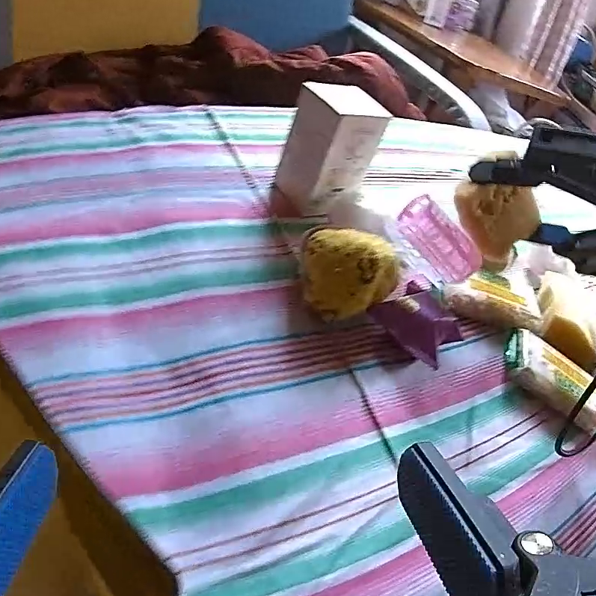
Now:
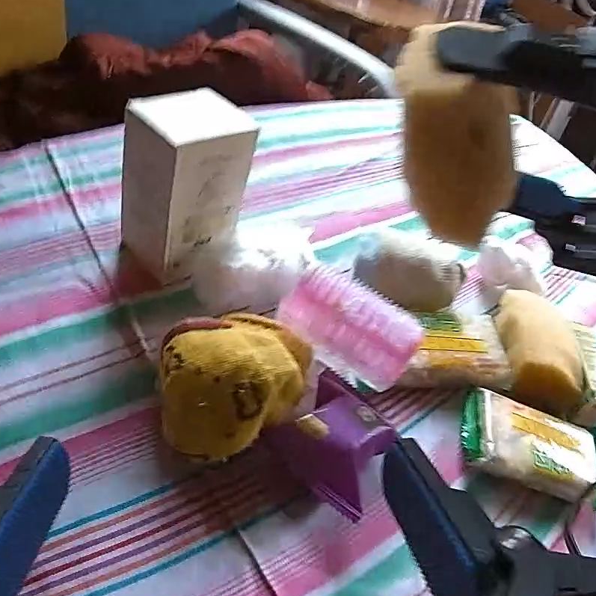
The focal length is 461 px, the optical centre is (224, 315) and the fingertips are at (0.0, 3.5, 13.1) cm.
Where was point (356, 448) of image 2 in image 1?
[436, 322]
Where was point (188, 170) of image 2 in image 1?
[344, 134]
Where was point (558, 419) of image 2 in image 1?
[577, 366]
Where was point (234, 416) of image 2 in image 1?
[357, 280]
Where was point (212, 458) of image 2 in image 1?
[339, 315]
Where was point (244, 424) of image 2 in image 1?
[363, 286]
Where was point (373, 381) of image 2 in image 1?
[448, 288]
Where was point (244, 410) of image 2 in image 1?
[364, 276]
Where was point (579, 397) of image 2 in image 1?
[594, 357]
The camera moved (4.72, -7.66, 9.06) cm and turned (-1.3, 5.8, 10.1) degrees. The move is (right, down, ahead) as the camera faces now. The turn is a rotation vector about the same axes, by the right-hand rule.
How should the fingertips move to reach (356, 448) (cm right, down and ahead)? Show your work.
Match in image 1: (436, 322)
Lens distortion: noticeable, but triangulation still works here
Corrected for the turn = (436, 322) rotated by (1.3, -5.8, -10.1) degrees = (379, 280)
Shift in y = 280 − 448 = -168 px
Pixels from centre = 280 − 315 = -35 px
Depth = (focal length × move down − pixels from centre × move ahead) / shift = (461 × (-7.66) − (-35) × 9.06) / (-168) = (-3531.26 − (-317.1)) / (-168) = -3214.16 / (-168) = 19.1 cm
Right of the camera ≈ 5.8 cm
Down from the camera ≈ 5.8 cm
Offset = (right, down, depth) − fingertips = (5.8, 5.8, 19.1) − (0.0, 3.5, 13.1) = (5.8, 2.3, 6.0) cm
Would the fingertips close on that exact spot? no
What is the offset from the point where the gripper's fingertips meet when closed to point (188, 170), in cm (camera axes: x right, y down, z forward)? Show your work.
Match in image 1: (344, 134)
Lens distortion: too large to triangulate
Estimated depth ≈ 21.3 cm
Right of the camera ≈ -1.7 cm
Down from the camera ≈ -7.0 cm
Offset = (right, down, depth) − fingertips = (-1.7, -7.0, 21.3) − (0.0, 3.5, 13.1) = (-1.7, -10.5, 8.2) cm
Would the fingertips close on that exact spot? no
